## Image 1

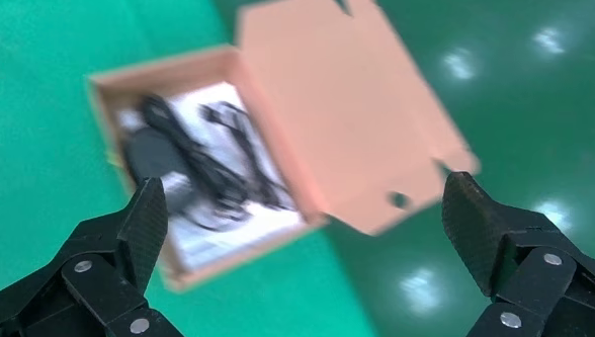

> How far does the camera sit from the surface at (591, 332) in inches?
Around 3.9 in
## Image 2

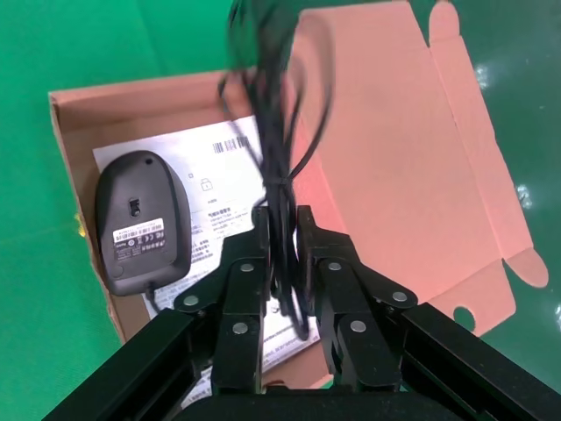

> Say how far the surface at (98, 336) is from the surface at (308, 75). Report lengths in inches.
Around 10.2 in
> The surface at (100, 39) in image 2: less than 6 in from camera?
No
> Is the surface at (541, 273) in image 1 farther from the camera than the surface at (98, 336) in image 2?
No
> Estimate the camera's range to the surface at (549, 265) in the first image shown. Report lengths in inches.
Around 3.9 in
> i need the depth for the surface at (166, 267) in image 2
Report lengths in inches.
Around 10.1 in
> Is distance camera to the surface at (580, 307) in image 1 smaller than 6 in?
Yes
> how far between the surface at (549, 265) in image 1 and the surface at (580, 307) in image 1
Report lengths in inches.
Around 0.4 in
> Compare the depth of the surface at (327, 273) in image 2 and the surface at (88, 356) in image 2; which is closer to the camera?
The surface at (327, 273) in image 2
